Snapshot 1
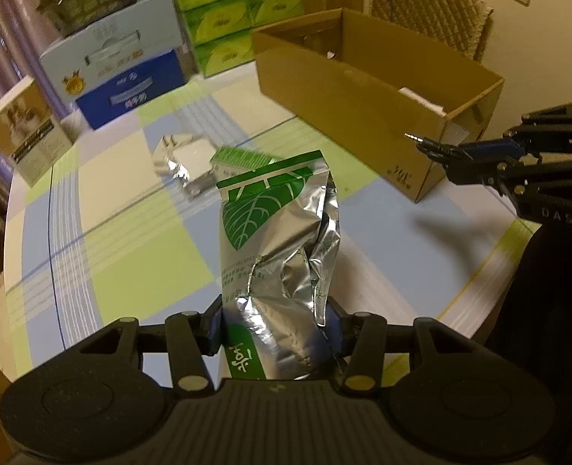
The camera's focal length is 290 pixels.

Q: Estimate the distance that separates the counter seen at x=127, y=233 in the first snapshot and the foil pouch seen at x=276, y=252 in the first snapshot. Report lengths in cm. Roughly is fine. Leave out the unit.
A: 27
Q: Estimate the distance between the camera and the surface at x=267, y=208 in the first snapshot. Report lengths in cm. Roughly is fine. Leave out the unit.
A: 16
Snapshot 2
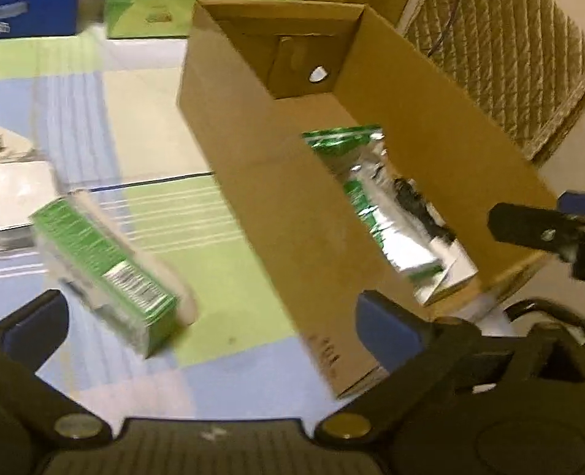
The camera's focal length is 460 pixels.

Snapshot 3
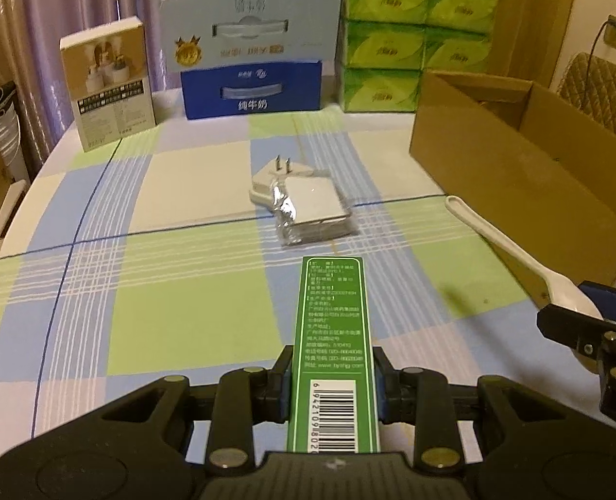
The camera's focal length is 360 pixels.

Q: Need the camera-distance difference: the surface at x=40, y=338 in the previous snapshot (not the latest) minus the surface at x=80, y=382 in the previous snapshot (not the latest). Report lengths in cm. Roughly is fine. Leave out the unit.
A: -16
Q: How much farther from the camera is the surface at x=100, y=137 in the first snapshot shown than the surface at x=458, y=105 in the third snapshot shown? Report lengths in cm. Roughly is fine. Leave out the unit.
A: 8
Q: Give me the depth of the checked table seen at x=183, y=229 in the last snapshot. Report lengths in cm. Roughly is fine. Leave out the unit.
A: 37
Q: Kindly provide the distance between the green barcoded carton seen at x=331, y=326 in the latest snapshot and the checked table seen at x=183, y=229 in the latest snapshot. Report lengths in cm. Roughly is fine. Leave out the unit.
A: 27
